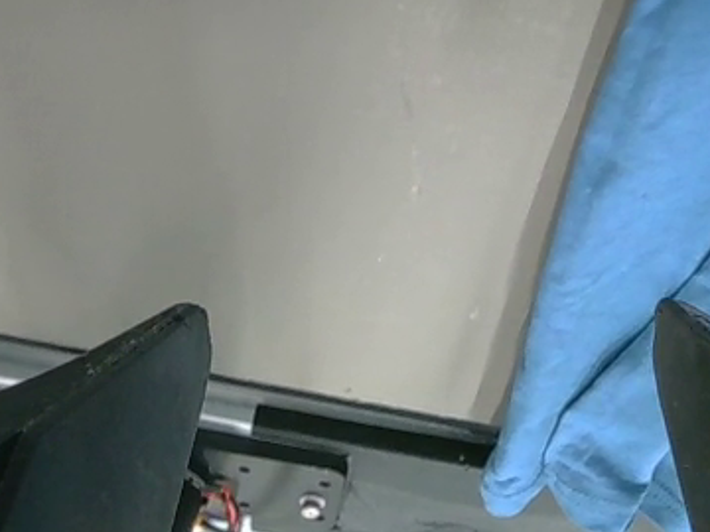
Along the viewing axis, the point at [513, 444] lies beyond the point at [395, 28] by 110 millimetres.
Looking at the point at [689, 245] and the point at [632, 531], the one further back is the point at [632, 531].
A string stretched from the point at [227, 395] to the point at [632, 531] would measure 219 millimetres.
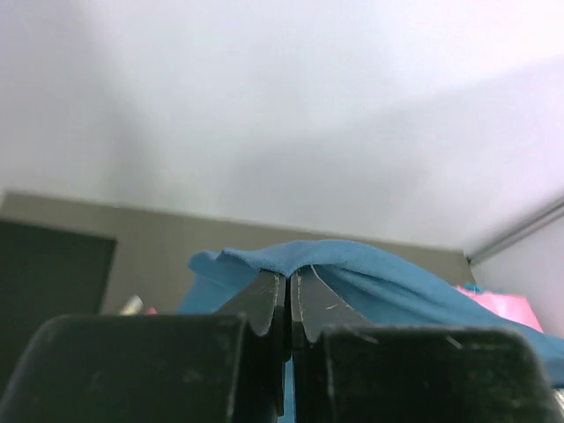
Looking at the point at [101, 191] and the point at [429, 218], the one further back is the point at [429, 218].
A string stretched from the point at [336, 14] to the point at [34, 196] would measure 597 millimetres.
